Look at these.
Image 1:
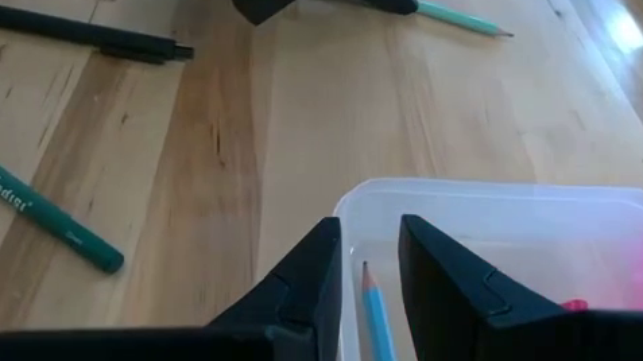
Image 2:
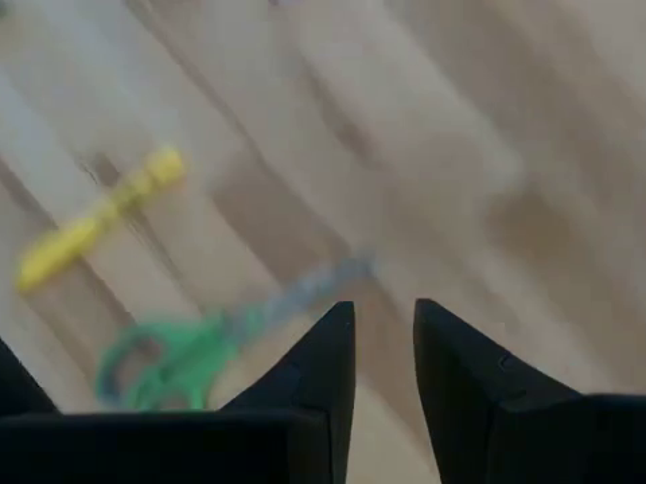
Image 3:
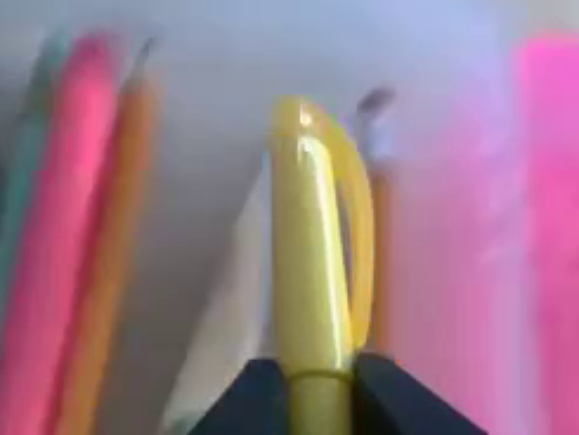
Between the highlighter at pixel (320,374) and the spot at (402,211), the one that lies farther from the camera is the spot at (402,211).
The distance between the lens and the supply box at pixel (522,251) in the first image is 17.9 centimetres.
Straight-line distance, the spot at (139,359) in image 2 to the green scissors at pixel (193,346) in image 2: 4.0 centimetres.
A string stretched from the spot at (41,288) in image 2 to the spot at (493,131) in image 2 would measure 28.1 centimetres.
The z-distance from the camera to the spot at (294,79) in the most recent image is 18.4 centimetres.
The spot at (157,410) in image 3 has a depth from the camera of 14.2 centimetres.
